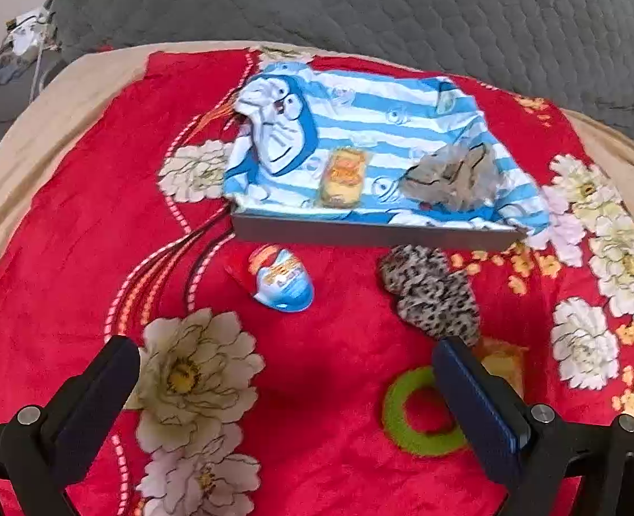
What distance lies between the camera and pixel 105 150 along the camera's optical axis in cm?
35.2

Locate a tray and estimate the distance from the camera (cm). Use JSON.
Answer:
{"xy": [374, 234], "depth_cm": 32.9}

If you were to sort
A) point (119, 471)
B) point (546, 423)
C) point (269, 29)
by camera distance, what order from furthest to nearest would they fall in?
point (269, 29) → point (119, 471) → point (546, 423)

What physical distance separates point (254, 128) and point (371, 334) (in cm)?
23.9

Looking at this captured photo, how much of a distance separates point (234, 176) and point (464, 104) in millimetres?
326

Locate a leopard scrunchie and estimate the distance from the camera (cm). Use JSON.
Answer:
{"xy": [431, 297], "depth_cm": 28.2}

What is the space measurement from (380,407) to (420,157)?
12.07 inches

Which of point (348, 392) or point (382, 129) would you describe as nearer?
point (348, 392)

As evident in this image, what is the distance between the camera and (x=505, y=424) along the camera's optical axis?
0.228 ft

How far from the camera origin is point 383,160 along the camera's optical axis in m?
0.411

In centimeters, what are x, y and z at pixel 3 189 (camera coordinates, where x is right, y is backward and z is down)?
(-39.0, -30.2, -7.9)

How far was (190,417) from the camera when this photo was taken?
0.775 ft

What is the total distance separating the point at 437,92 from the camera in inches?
17.33

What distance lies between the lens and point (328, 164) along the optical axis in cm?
37.1

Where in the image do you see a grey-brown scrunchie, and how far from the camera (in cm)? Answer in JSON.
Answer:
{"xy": [454, 174], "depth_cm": 35.0}

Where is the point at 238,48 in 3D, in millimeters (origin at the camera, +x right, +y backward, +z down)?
(-138, -549, -383)

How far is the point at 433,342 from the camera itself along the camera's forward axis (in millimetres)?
289

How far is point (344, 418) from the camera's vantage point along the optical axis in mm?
251

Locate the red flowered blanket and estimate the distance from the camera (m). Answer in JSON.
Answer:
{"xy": [67, 257], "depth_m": 0.277}

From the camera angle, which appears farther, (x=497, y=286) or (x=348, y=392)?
(x=497, y=286)

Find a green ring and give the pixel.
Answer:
(414,416)

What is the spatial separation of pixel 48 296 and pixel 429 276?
34.6 cm
